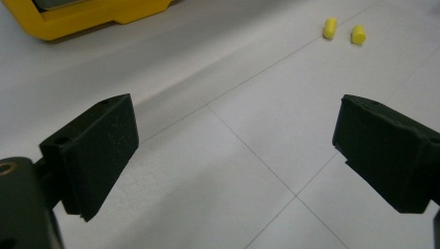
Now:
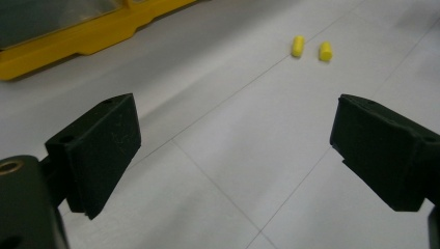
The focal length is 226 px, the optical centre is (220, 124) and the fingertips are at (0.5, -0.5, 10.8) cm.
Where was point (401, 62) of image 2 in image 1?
[435, 50]
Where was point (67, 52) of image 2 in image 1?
[105, 19]
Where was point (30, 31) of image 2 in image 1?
out of view
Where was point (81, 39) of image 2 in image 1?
[117, 7]
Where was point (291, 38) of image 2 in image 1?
[324, 21]
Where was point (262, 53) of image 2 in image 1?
[293, 33]
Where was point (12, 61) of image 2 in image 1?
[56, 21]
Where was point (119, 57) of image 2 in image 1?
[153, 28]
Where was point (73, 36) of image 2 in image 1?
[111, 3]
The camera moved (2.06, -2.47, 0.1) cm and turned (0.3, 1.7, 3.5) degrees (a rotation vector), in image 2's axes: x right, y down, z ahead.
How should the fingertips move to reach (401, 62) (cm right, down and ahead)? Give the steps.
Match in image 1: (435, 50)
Lens distortion: small
Corrected for the turn = (435, 50) rotated by (-0.3, -1.7, -3.5) degrees = (418, 41)
Shift in y = 41 - 62 = -21 px
Pixels from centre = 41 - 124 = -83 px
Depth = (focal length * move down - pixels from centre * move ahead) / shift = (226 * (-2.47) - (-83) * 0.1) / (-21) = (-558.22 - (-8.3)) / (-21) = -549.92 / (-21) = 26.2 cm
Right of the camera ≈ 21.2 cm
Down from the camera ≈ -7.3 cm
Offset = (right, down, depth) - fingertips = (21.2, -7.3, 26.2) - (0.5, -0.5, 10.8) = (20.7, -6.8, 15.4) cm
Is that point where the fingertips would close? no
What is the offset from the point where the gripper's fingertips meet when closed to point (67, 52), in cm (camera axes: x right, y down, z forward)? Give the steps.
Match in image 1: (105, 19)
Lens distortion: small
Corrected for the turn = (105, 19) rotated by (-0.3, -1.7, -3.5) degrees = (90, 26)
Shift in y = 26 - 52 = -26 px
Pixels from centre = 26 - 124 = -98 px
Depth = (focal length * move down - pixels from centre * move ahead) / shift = (226 * (-2.47) - (-98) * 0.1) / (-26) = (-558.22 - (-9.8)) / (-26) = -548.42 / (-26) = 21.1 cm
Right of the camera = (x - centre x) * depth / focal length = (67 - 220) * 21.1 / 226 = -14.3 cm
Down from the camera = (y - centre y) * depth / focal length = (52 - 124) * 21.1 / 226 = -6.7 cm
Offset = (right, down, depth) - fingertips = (-14.3, -6.7, 21.1) - (0.5, -0.5, 10.8) = (-14.8, -6.2, 10.3) cm
Is that point where the fingertips would close? no
